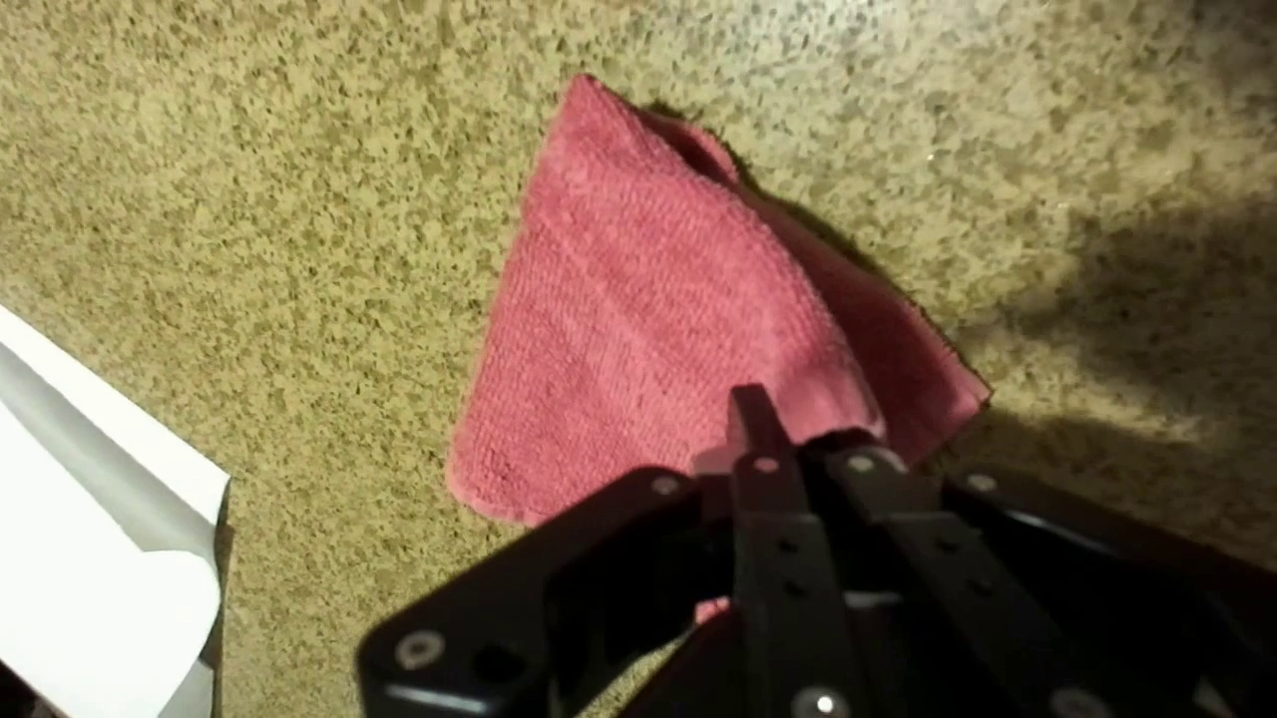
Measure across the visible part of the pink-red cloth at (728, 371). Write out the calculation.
Actual size ≈ 14.7 cm
Edges: (501, 281), (931, 451)
Size in the image = √((931 - 501)² + (451 - 281)²) = 462 px
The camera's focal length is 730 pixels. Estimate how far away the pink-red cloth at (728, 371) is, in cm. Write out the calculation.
Distance from the camera = focal length · actual size / size in the image = 730 · 14.7 / 462 = 23.2 cm
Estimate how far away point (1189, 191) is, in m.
0.172
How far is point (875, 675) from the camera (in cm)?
8.2
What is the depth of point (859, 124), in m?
0.198
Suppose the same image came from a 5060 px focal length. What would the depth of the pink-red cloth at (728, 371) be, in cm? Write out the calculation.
Distance from the camera = focal length · actual size / size in the image = 5060 · 14.7 / 462 = 161.0 cm
